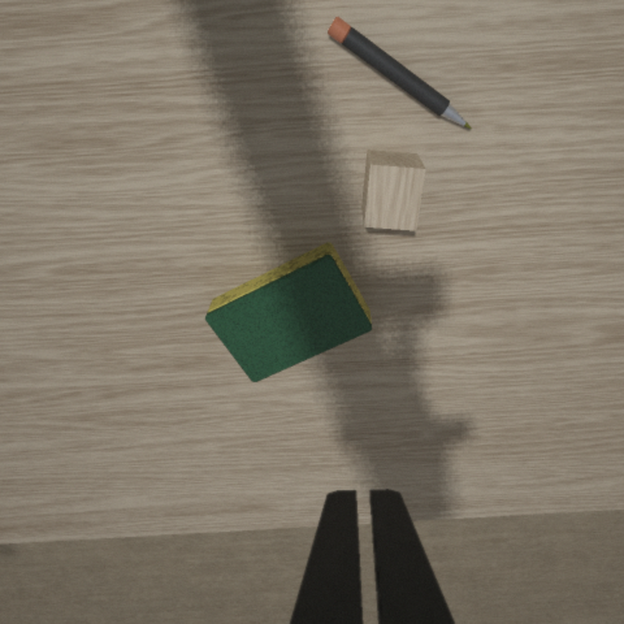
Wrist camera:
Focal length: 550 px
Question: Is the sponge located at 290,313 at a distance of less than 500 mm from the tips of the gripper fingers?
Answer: Yes.

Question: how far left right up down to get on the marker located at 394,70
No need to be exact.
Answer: To line the gripper up with the marker located at 394,70, it should move 32 mm right and 67 mm up.

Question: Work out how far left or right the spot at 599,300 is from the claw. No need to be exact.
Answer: The left-right offset of the spot at 599,300 with respect to the end effector is 207 mm right.

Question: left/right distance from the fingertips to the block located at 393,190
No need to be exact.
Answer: The horizontal offset in the image from the tool tip to the block located at 393,190 is 31 mm right.

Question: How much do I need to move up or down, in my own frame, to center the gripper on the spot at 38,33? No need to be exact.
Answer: In the wrist view, the vertical jog that puts the tool tip in line with the spot at 38,33 is 88 mm up.

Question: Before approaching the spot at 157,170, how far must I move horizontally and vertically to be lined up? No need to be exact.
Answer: To aim the arm at the spot at 157,170, jog it 131 mm left and 1 mm up.

